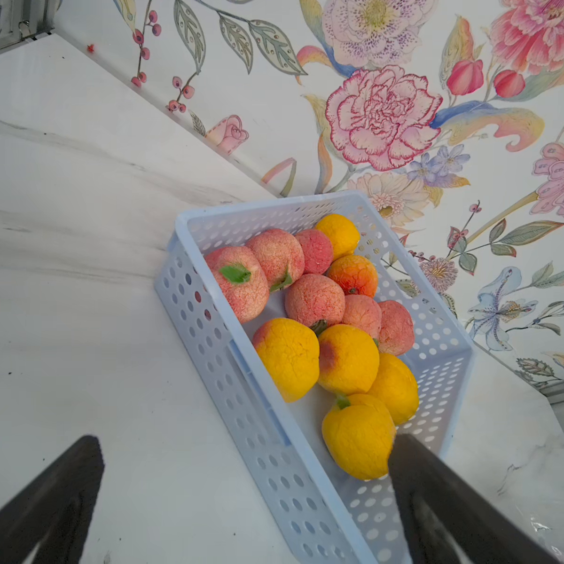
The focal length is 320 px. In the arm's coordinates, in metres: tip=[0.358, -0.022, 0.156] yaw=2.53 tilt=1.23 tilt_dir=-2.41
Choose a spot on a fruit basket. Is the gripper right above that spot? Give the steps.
Fruit basket: pixel (334, 513)
Where the gripper would land: (115, 505)
Gap right in the picture ~ 0.099 m
Gap up in the picture ~ -0.005 m
Picture right, in the arm's axes = (cos(yaw), sin(yaw)) = (cos(2.53), sin(2.53)) = (-0.819, 0.574)
Picture up, in the arm's axes = (-sin(yaw), cos(yaw)) = (-0.574, -0.819)
Move = gap right * picture right + gap up * picture up = 0.099 * (-0.819, 0.574) + (-0.005) * (-0.574, -0.819) = (-0.078, 0.061) m
New position = tip + move = (0.358, -0.022) + (-0.078, 0.061) = (0.280, 0.039) m
Distance to move = sqrt((-0.078)**2 + 0.061**2) = 0.099 m
Lined up (within 0.02 m)? 0.099 >= 0.02, so no
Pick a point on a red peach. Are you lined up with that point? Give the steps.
Red peach: pixel (234, 265)
Where the gripper would land: (115, 505)
Gap right in the picture ~ 0.038 m
Gap up in the picture ~ 0.146 m
Picture right, in the arm's axes = (cos(yaw), sin(yaw)) = (cos(2.53), sin(2.53)) = (-0.819, 0.574)
Picture up, in the arm's axes = (-sin(yaw), cos(yaw)) = (-0.574, -0.819)
Move = gap right * picture right + gap up * picture up = 0.038 * (-0.819, 0.574) + 0.146 * (-0.574, -0.819) = (-0.115, -0.098) m
New position = tip + move = (0.358, -0.022) + (-0.115, -0.098) = (0.243, -0.120) m
Distance to move = sqrt((-0.115)**2 + (-0.098)**2) = 0.151 m
Lined up (within 0.02 m)? 0.151 >= 0.02, so no
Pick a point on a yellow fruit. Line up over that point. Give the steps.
Yellow fruit: pixel (356, 427)
Where the gripper would land: (115, 505)
Gap right in the picture ~ 0.164 m
Gap up in the picture ~ 0.053 m
Picture right, in the arm's axes = (cos(yaw), sin(yaw)) = (cos(2.53), sin(2.53)) = (-0.819, 0.574)
Picture up, in the arm's axes = (-sin(yaw), cos(yaw)) = (-0.574, -0.819)
Move = gap right * picture right + gap up * picture up = 0.164 * (-0.819, 0.574) + 0.053 * (-0.574, -0.819) = (-0.165, 0.051) m
New position = tip + move = (0.358, -0.022) + (-0.165, 0.051) = (0.193, 0.029) m
Distance to move = sqrt((-0.165)**2 + 0.051**2) = 0.173 m
Lined up already (within 0.02 m)? 0.173 >= 0.02, so no
